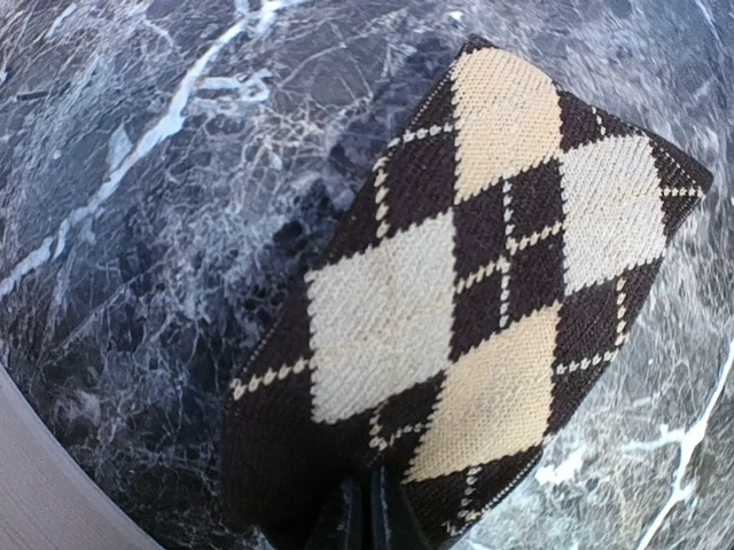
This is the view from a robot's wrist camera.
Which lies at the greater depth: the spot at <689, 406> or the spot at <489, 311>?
The spot at <689, 406>

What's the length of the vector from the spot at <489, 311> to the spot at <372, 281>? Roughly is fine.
0.03 metres

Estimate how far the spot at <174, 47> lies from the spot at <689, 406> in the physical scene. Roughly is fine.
0.22 metres

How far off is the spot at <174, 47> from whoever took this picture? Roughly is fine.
0.10 metres

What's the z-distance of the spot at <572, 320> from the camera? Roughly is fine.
0.09 metres

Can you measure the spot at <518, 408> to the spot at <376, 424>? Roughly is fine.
0.04 metres

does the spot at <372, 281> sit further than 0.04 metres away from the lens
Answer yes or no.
Yes

